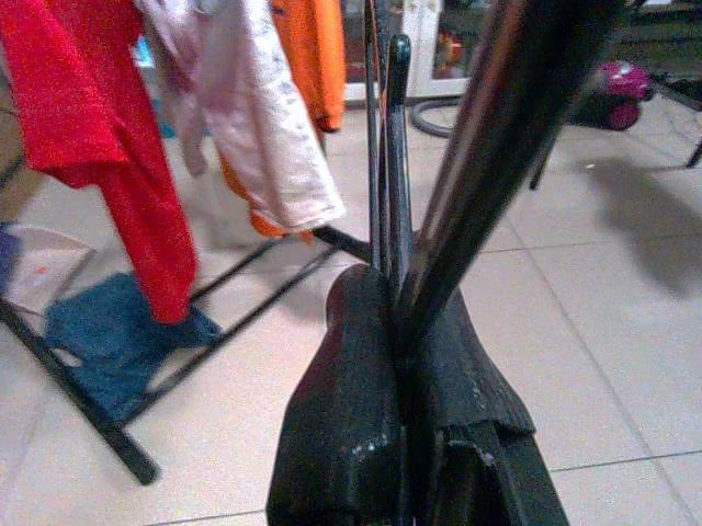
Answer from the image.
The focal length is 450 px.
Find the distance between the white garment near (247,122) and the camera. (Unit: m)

0.626 m, roughly.

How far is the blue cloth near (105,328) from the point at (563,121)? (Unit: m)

0.977 m or so.

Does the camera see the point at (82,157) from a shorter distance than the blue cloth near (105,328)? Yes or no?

yes

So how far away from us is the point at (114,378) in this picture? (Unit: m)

Depth: 0.830 m.

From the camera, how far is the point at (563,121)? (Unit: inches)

That's 2.4 in.

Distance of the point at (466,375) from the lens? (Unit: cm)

The point at (466,375) sits about 6.2 cm away.

